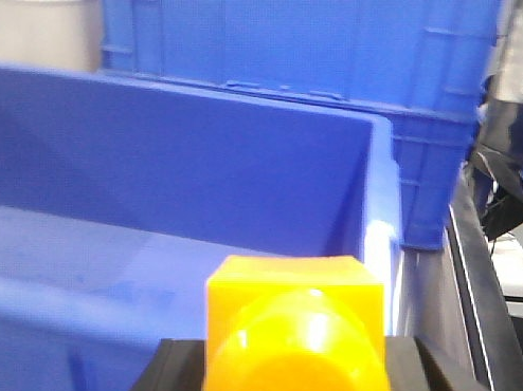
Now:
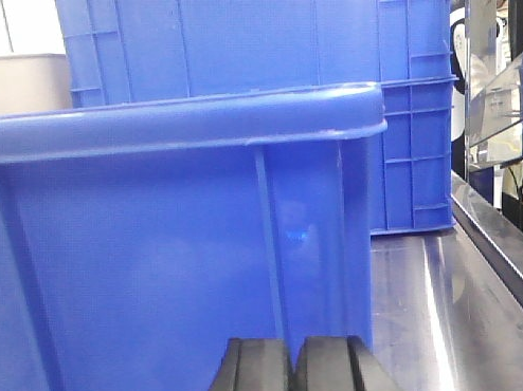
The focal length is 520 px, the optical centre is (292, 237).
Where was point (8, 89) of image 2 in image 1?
[38, 34]
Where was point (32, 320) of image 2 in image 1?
out of view
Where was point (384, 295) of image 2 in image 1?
hidden
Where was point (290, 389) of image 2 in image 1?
on the gripper
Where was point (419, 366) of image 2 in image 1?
out of view
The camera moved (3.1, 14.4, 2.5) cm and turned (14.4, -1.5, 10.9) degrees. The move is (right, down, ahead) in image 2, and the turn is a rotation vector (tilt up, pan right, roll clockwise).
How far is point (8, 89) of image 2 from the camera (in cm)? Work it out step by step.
Same point in image 1: (38, 34)
Lens distortion: small
Corrected for the turn = (38, 34) rotated by (-14.4, 1.5, -10.9) degrees = (47, 221)
Disparity in y = 221 - 89 = 132 px
Pixels from centre = 221 - 237 = -16 px
Depth = (focal length * move down - pixels from centre * move ahead) / disparity = (520 * 14.4 - (-16) * 2.5) / 132 = (7488 - (-40)) / 132 = 7528 / 132 = 57.0 cm
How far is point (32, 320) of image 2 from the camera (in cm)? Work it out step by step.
Same point in image 1: out of view, so can't triangulate
Depth ≈ 21.0 cm
